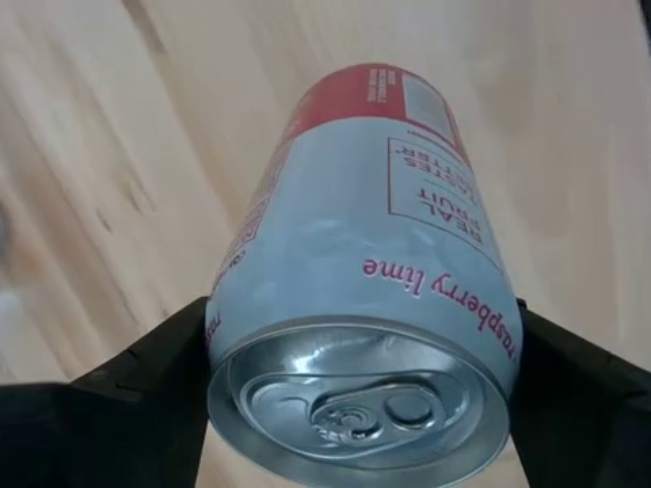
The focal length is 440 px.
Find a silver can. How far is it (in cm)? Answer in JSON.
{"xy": [362, 327], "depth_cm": 6.7}
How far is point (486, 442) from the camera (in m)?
0.083
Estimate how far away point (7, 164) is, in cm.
29.2
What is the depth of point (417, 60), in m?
0.199
